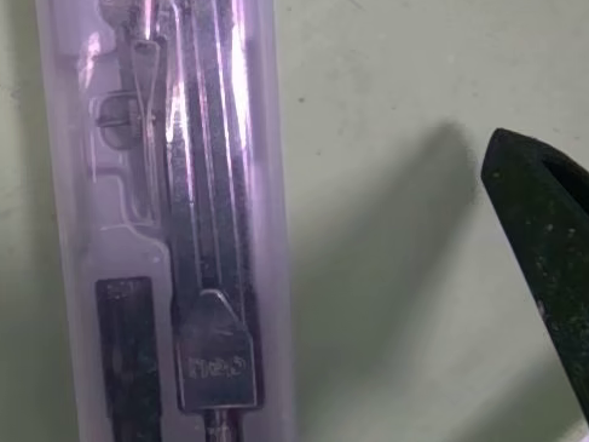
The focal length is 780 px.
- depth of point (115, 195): 11.9 cm
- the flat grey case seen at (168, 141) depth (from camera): 11.9 cm
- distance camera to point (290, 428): 13.1 cm
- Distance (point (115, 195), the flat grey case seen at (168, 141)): 1.2 cm
